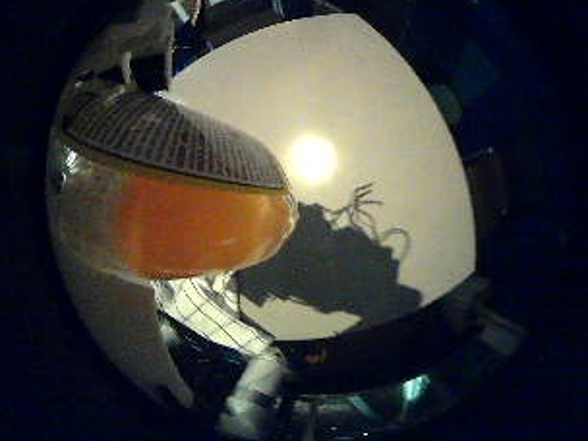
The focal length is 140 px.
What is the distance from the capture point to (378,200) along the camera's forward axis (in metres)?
0.198

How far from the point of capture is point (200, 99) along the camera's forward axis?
251 mm

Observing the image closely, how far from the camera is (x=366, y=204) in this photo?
0.202m

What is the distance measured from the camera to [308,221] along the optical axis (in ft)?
0.729

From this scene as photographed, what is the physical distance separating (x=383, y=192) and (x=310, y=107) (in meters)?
0.194

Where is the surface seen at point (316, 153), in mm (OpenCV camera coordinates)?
(34, -104, 210)

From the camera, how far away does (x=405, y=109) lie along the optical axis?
16.6cm

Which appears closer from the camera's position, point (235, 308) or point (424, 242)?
point (424, 242)

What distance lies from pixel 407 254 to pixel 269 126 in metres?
0.321

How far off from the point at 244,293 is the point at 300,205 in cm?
19.1

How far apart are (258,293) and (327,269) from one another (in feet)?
0.424

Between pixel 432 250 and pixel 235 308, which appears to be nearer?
pixel 432 250

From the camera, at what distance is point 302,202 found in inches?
8.71

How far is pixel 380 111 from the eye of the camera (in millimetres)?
178

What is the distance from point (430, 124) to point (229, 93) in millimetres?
438

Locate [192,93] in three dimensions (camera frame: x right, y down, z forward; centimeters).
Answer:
(-30.6, -32.5, 25.7)

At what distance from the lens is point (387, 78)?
162 millimetres

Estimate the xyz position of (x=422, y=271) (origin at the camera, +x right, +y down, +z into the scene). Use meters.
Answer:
(0.215, 0.104, 0.193)

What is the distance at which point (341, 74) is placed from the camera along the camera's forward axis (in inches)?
7.16

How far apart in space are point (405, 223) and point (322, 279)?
158 millimetres
